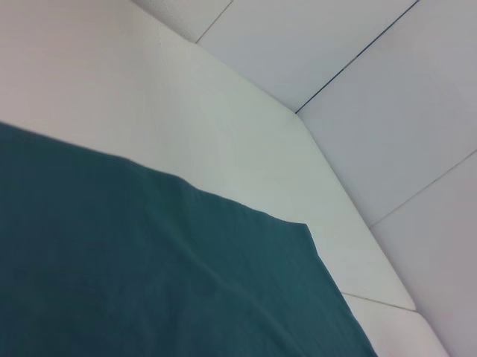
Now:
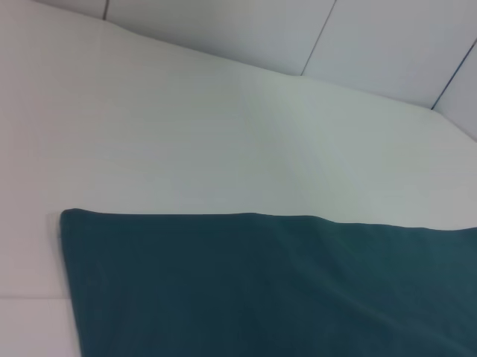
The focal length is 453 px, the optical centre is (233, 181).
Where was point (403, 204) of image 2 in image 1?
[254, 188]
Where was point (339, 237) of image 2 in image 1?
[197, 201]
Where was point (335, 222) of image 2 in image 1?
[197, 188]
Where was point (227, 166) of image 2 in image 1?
[110, 109]
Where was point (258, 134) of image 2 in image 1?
[146, 87]
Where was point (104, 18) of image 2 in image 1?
out of view
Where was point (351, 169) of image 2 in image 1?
[220, 146]
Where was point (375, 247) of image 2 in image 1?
[223, 217]
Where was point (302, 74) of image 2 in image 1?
[196, 42]
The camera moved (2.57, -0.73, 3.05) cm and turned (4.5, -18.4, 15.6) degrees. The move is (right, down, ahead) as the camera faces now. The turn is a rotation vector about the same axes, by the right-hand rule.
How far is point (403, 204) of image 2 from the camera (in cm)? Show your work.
Same point in image 1: (254, 188)
Lens distortion: small
Without the rotation = (254, 188) rotated by (-4.5, 18.4, -15.6) degrees = (412, 198)
Shift in x = 412 - 403 = 9 px, too small to triangulate
Depth ≈ 59.6 cm
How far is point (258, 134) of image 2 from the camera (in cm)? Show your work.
Same point in image 1: (146, 87)
Lens distortion: small
Without the rotation = (146, 87) rotated by (-4.5, 18.4, -15.6) degrees = (275, 131)
Shift in x = 275 - 258 = 17 px
Pixels from centre = 275 - 233 = 42 px
Depth = (focal length × move right - pixels from centre × move ahead) / shift = (453 × 2.57 - 42 × 3.05) / 17 = (1164.21 - 128.1) / 17 = 1036.11 / 17 = 60.9 cm
